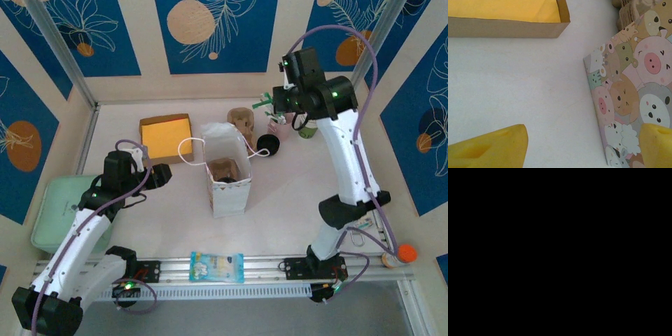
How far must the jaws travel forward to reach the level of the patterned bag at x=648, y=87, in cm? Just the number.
11.3
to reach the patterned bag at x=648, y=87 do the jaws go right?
Yes
